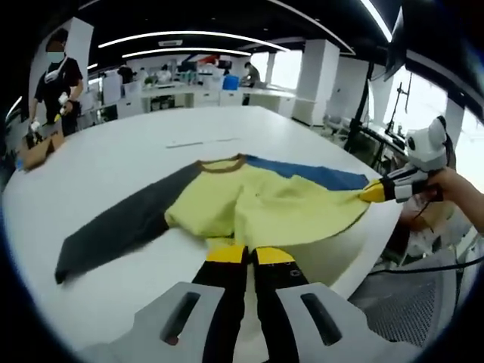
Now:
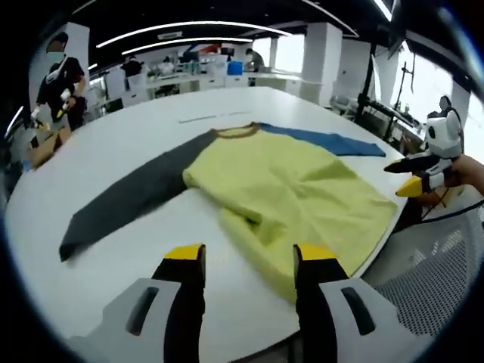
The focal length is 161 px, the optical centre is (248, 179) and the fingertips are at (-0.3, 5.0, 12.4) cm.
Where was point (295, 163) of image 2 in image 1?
[277, 202]
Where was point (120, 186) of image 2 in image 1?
[109, 216]
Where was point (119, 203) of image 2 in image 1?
[108, 236]
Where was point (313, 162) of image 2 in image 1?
[295, 201]
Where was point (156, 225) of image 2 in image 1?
[141, 263]
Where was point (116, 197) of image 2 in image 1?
[105, 228]
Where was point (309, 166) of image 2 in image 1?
[290, 206]
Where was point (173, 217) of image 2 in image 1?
[157, 256]
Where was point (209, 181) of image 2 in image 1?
[191, 220]
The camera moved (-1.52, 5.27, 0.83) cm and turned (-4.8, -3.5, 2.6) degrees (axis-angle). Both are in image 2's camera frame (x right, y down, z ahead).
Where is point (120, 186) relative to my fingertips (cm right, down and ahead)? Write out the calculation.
In image 1: (109, 216)
Lens distortion: too large to triangulate
Estimated depth ≈ 23.5 cm
Right of the camera ≈ -24.3 cm
Down from the camera ≈ 1.3 cm
From the fingertips = (right, down, depth) - fingertips = (-24.3, 1.3, 23.5) - (-0.3, 5.0, 12.4) = (-24.0, -3.7, 11.1) cm
Would closing now pinch that exact spot? no
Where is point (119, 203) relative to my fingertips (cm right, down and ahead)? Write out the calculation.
In image 1: (108, 236)
Lens distortion: too large to triangulate
Estimated depth ≈ 20.5 cm
Right of the camera ≈ -21.7 cm
Down from the camera ≈ 4.1 cm
From the fingertips = (right, down, depth) - fingertips = (-21.7, 4.1, 20.5) - (-0.3, 5.0, 12.4) = (-21.4, -0.9, 8.1) cm
Would closing now pinch that exact spot? no
